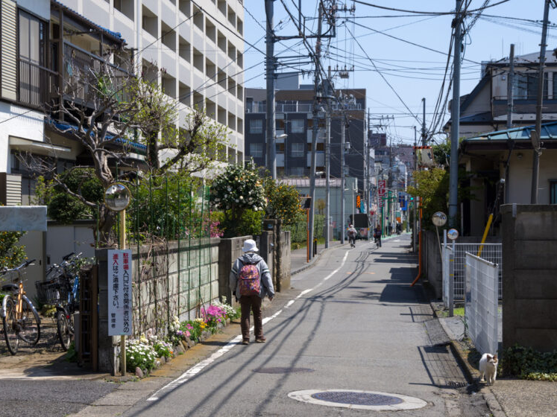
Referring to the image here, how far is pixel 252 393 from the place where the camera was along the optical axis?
791cm

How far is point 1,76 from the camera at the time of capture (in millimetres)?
15828

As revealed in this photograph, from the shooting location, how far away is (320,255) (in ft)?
142

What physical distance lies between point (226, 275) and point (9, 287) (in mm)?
5249

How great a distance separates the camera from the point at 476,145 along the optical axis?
21.0 meters

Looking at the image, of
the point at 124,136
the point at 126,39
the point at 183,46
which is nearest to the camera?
the point at 124,136

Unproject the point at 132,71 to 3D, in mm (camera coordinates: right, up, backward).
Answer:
(-3995, 3740, -18543)

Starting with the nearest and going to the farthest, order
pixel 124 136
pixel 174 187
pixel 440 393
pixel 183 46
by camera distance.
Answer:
pixel 440 393
pixel 174 187
pixel 124 136
pixel 183 46

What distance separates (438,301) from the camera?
20.0 metres

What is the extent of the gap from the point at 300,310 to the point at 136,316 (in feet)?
28.9

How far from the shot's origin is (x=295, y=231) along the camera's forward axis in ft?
171

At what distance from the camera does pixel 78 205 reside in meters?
15.9

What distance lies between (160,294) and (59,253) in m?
6.05

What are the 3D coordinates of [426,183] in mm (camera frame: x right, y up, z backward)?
(6250, 1052, -28641)

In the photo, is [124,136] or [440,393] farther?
[124,136]

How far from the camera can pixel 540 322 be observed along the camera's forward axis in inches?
357

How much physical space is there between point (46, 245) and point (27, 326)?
484cm

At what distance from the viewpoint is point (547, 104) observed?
130 ft

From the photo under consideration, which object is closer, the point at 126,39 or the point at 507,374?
the point at 507,374

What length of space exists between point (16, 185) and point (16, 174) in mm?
428

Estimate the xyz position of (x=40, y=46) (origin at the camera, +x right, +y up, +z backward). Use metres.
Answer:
(-6.15, 4.19, -17.53)

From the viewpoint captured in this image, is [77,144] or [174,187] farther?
[77,144]

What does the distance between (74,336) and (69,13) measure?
39.8ft
